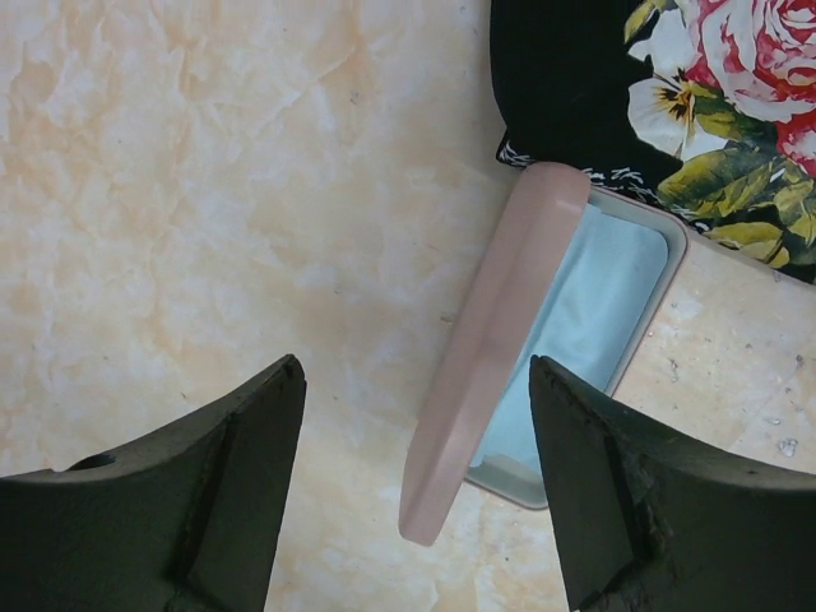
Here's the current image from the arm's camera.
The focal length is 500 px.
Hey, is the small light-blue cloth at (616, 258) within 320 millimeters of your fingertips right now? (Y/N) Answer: Y
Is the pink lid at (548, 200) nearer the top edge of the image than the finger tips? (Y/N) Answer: Y
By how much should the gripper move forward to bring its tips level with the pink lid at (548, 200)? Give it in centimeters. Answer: around 5.1 centimeters
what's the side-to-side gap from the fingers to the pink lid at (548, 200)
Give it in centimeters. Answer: 4.3 centimeters to the right
